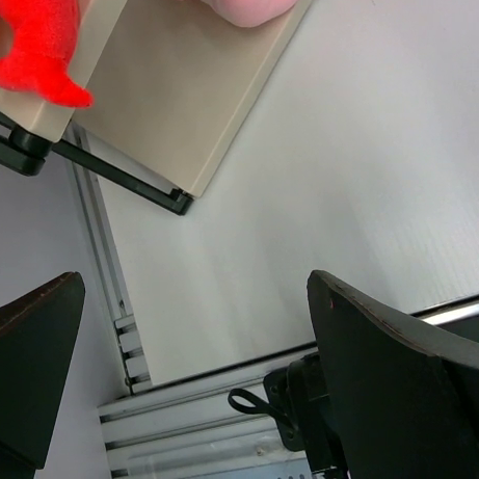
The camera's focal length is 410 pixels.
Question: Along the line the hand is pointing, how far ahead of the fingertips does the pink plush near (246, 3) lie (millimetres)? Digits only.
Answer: 276

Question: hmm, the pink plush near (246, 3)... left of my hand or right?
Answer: right

